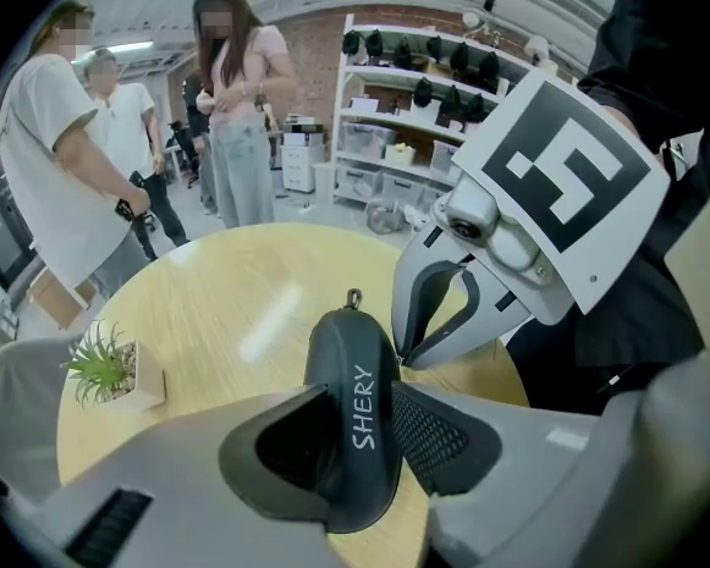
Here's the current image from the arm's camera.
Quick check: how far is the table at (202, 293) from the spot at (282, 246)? Roughly 13.8 cm
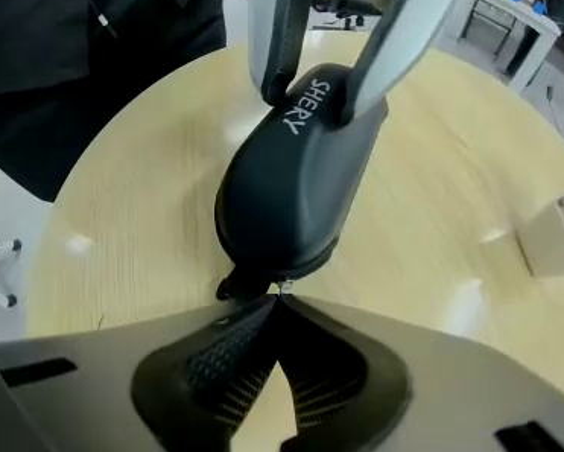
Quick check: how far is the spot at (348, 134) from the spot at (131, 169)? Roughly 16.8 cm
